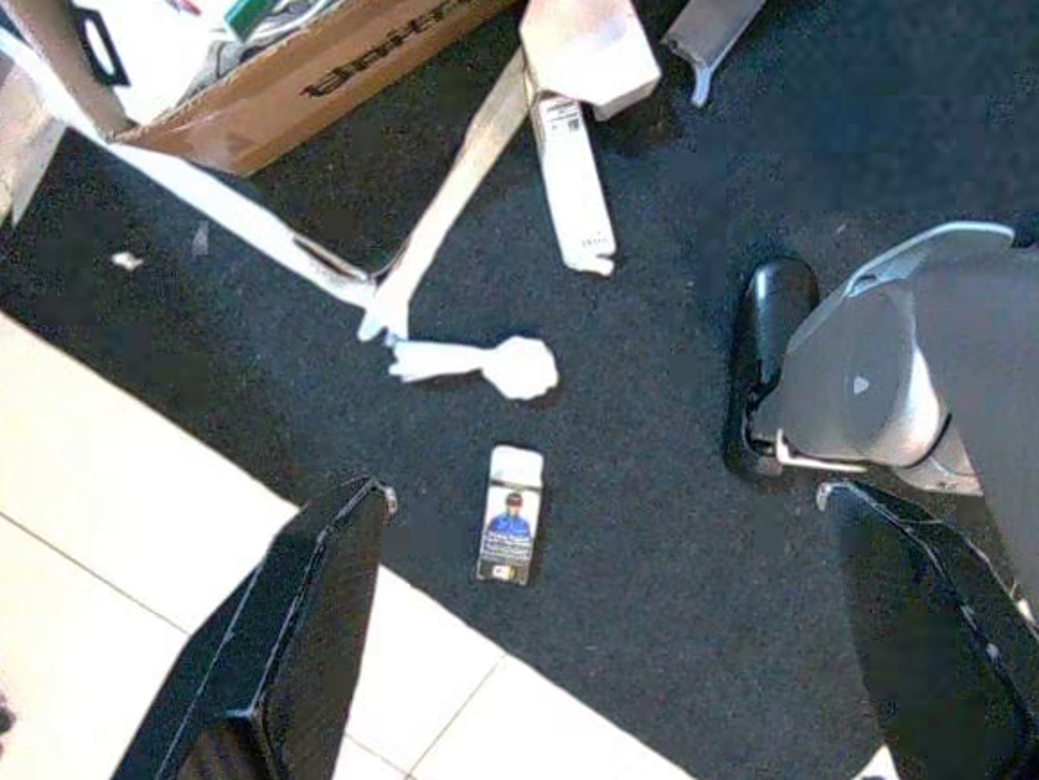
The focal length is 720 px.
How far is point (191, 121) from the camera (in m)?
0.440
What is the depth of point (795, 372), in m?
0.446
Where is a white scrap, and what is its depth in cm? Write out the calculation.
Position in the image: (520, 367)
Opposite edges: (390, 369), (556, 369)
Span in the image = 556 - 390 = 166 px
Real span ≈ 14.4 cm
Depth = focal length · real span / span in the image = 720 · 14.4 / 166 = 62.5 cm
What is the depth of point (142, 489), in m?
0.674
